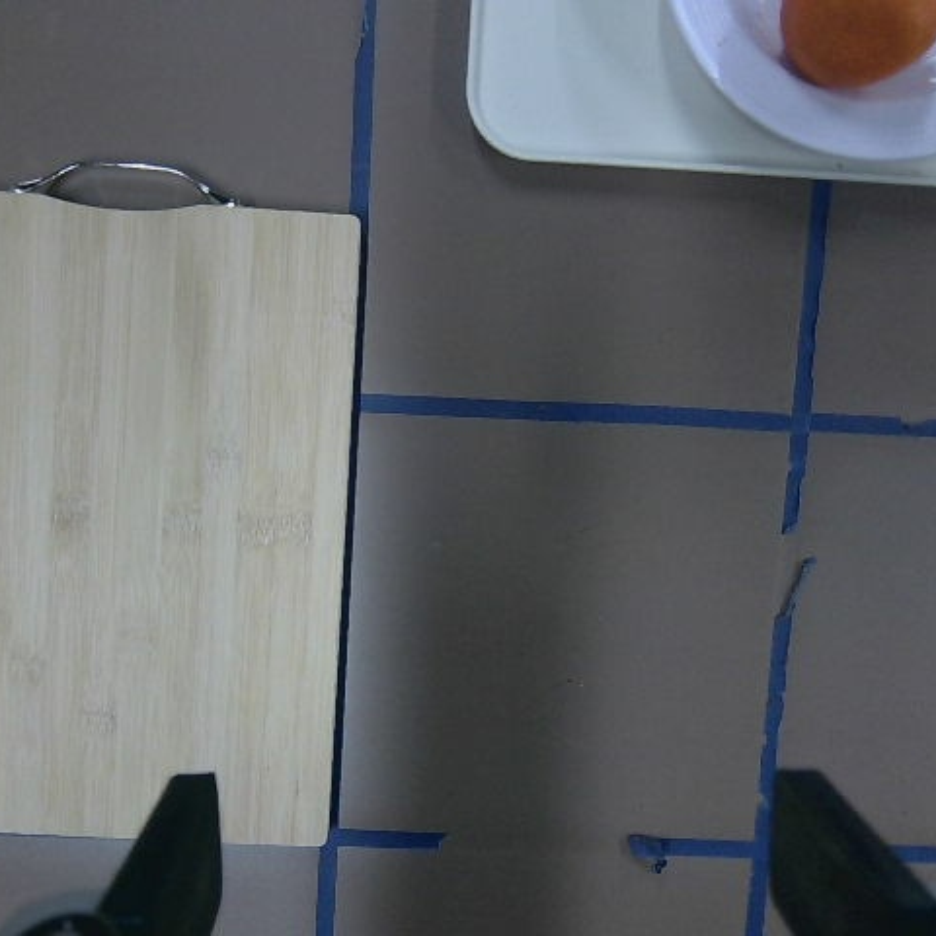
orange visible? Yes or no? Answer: Yes
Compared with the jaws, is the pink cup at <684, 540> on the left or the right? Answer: No pink cup in this image
